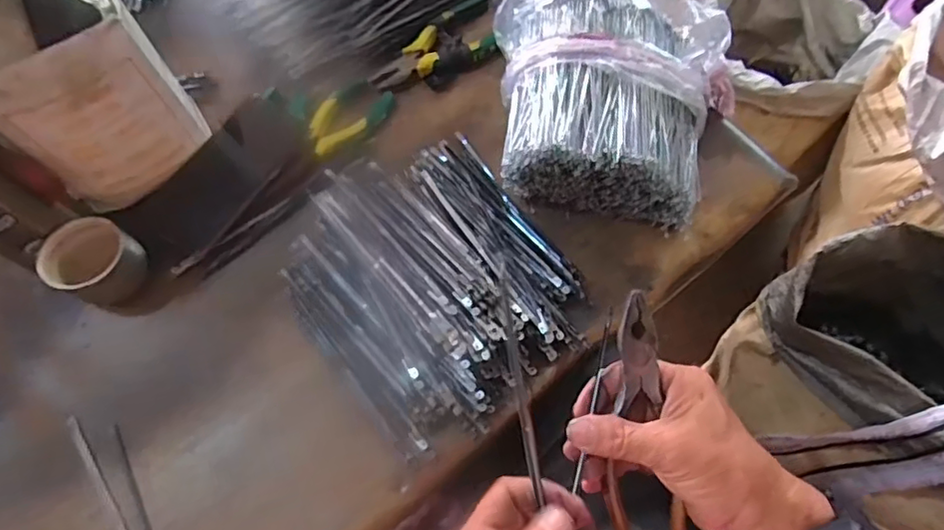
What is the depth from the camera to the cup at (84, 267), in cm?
48.1
